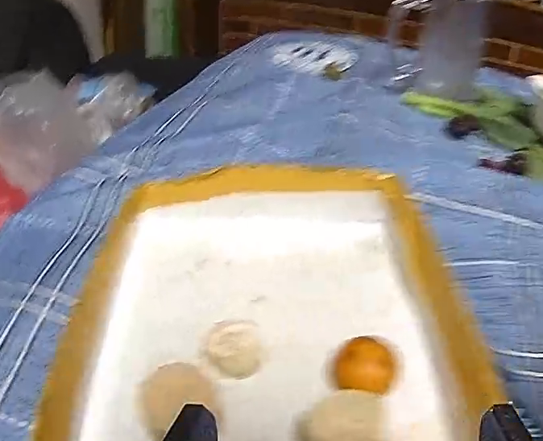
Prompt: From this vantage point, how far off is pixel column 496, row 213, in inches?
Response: 14.4in

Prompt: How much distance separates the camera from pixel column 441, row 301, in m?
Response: 0.246m

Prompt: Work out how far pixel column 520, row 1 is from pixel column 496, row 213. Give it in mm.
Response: 931mm

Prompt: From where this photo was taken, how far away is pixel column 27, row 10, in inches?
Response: 41.9in

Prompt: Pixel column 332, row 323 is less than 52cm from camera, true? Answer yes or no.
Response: yes

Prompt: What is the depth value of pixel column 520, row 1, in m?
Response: 1.007m

